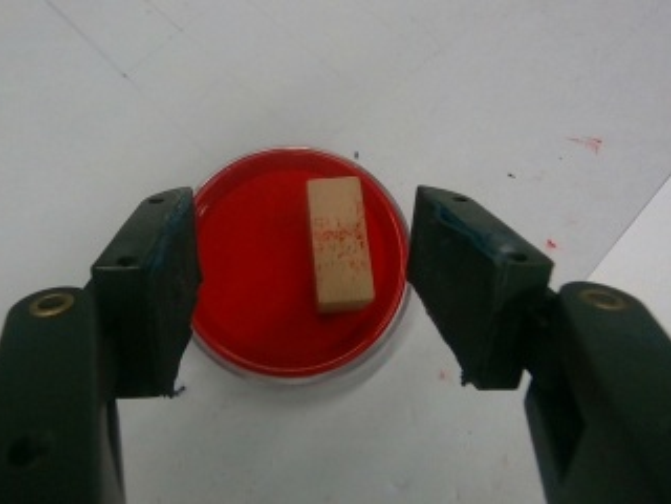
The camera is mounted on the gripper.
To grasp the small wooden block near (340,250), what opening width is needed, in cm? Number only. 1.5
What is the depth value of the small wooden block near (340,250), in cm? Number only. 12.8
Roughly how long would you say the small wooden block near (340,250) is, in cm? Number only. 3.7
